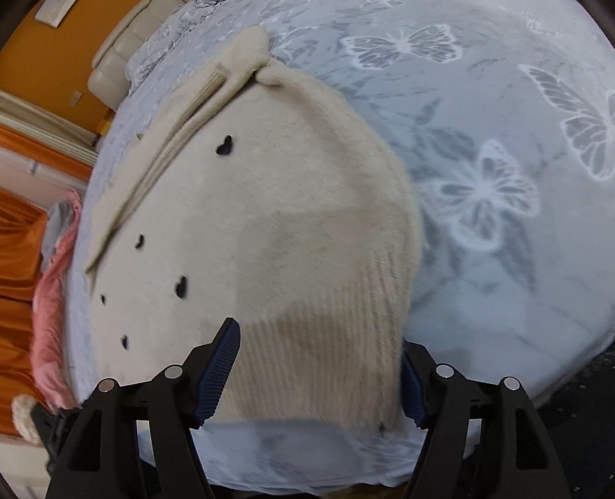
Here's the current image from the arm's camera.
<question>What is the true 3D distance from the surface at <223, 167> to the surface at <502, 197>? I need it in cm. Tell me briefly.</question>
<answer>Close to 19.8 cm.</answer>
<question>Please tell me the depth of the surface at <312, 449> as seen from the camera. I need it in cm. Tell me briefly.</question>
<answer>Depth: 11.1 cm.</answer>
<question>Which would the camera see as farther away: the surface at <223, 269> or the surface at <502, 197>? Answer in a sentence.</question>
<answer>The surface at <223, 269> is farther.</answer>
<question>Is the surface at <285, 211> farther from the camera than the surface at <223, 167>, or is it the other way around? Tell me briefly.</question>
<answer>Probably the surface at <223, 167>.</answer>
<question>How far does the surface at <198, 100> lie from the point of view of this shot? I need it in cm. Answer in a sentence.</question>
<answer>It's roughly 25.6 cm from the lens.</answer>
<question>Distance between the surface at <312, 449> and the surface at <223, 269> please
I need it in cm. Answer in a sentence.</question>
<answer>It comes to 13.0 cm.</answer>
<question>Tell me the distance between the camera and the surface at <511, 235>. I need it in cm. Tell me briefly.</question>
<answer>About 9.2 cm.</answer>
